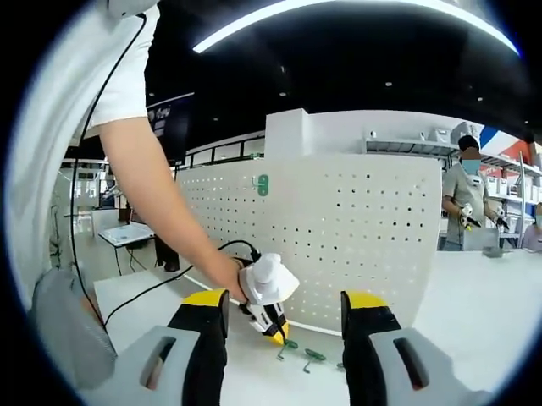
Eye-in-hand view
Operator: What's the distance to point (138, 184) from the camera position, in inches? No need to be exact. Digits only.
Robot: 7
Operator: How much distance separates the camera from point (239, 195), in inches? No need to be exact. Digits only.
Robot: 16
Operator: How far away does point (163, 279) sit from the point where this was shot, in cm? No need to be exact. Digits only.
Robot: 50
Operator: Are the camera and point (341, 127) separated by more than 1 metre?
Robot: Yes.
